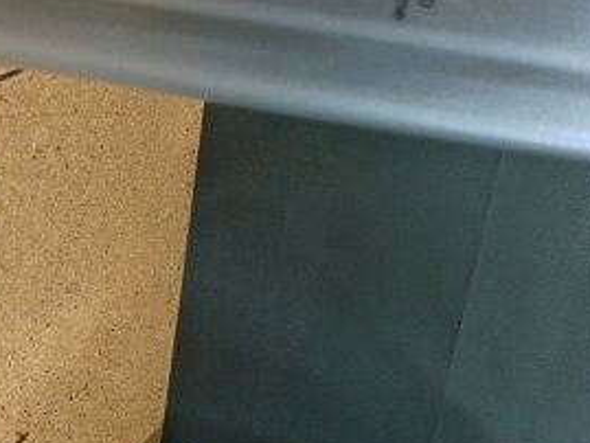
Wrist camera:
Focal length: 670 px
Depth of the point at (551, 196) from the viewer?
Approximately 16.0 inches.

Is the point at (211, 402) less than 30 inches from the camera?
Yes.

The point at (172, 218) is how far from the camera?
Approximately 16.8 inches.

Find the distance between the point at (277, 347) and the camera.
Approximately 18.5 inches.

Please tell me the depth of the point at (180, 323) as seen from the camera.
Approximately 19.0 inches.

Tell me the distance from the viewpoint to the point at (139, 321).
Approximately 16.1 inches.

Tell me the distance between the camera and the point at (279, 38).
Approximately 2.9 inches.

